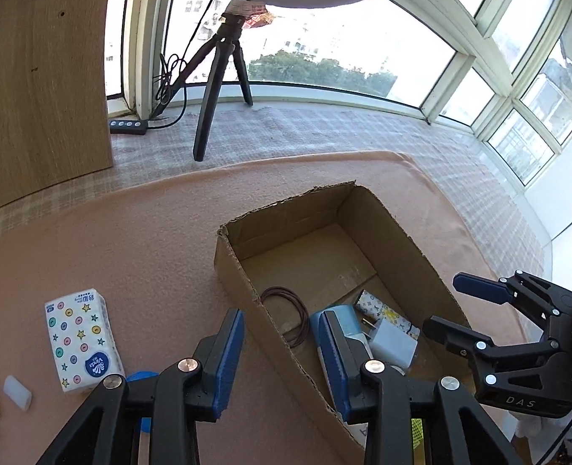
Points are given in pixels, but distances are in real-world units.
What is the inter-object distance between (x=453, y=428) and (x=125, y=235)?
0.276m

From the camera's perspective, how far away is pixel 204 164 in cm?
31.0

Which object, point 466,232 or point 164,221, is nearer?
point 164,221

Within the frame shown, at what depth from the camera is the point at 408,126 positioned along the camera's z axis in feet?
2.198

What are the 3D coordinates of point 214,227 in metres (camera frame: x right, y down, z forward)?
(-0.073, -0.006, 0.259)

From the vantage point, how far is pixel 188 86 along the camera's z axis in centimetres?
38.8

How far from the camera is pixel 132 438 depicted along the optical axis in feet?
0.156

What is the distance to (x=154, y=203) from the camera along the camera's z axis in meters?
0.253

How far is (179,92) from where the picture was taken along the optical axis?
1.230 feet

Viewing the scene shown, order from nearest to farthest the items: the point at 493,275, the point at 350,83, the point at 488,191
the point at 493,275, the point at 350,83, the point at 488,191

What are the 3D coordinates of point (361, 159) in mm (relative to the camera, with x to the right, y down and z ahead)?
(131, -128, 427)

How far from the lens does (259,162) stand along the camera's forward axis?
0.336 meters

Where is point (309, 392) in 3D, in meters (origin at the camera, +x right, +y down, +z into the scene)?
(0.016, 0.104, 0.145)

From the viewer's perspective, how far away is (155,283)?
0.678 feet

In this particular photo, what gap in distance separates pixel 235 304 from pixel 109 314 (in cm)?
11.4

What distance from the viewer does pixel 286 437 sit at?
16.1 cm

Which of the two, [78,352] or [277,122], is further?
[277,122]

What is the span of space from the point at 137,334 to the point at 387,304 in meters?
0.253

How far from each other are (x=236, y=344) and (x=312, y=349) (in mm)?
138

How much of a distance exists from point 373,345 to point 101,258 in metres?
0.266

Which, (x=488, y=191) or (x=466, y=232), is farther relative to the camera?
(x=488, y=191)

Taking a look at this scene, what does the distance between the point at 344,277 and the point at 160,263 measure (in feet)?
0.604

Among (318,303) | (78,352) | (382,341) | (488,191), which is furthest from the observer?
(488,191)
